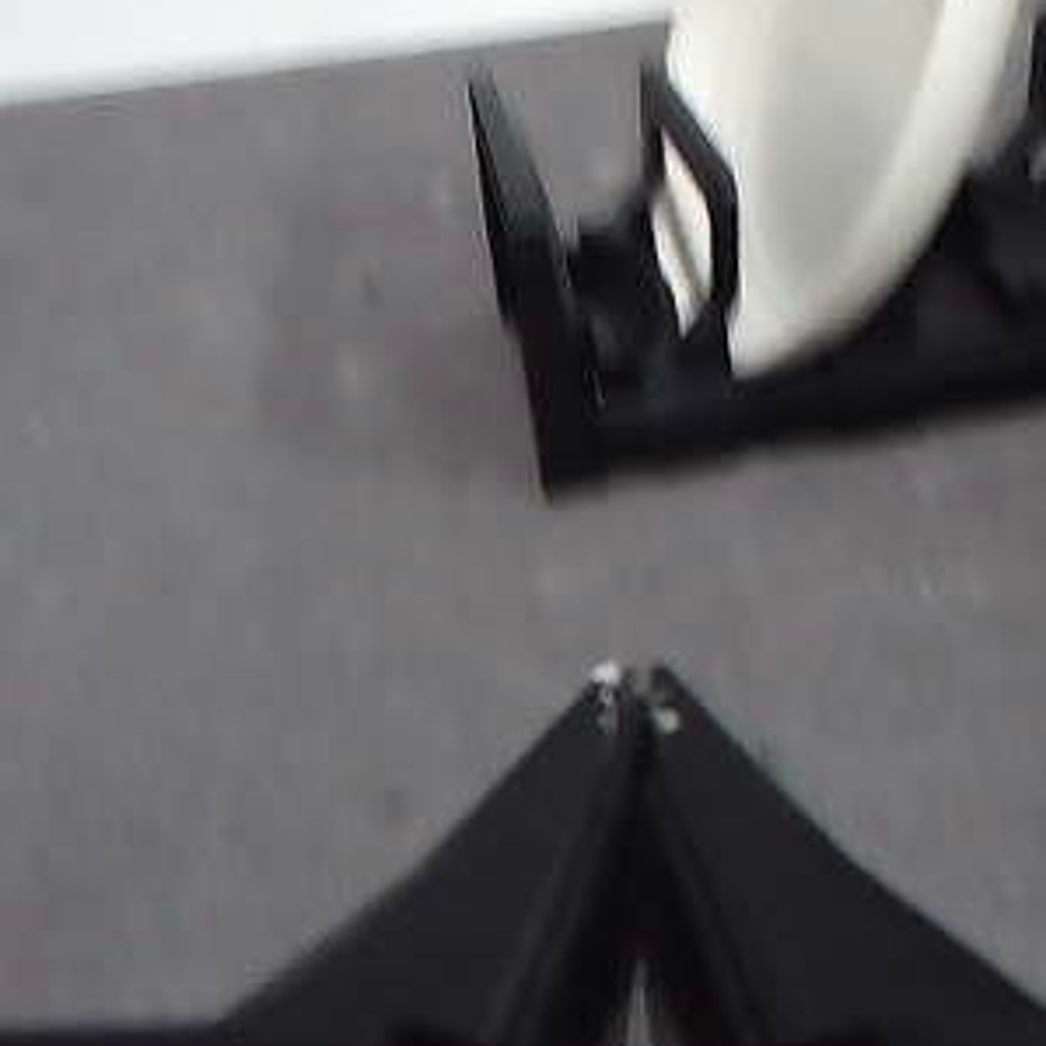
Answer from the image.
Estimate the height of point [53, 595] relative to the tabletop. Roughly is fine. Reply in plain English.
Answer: It's 0 mm up.
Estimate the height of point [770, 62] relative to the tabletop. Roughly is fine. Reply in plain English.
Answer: It's 69 mm up.
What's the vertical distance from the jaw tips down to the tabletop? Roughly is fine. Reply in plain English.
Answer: The drop is 131 mm.
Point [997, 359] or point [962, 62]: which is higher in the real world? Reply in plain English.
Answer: It's point [962, 62].
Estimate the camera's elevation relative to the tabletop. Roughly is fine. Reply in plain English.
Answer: It's 220 mm up.
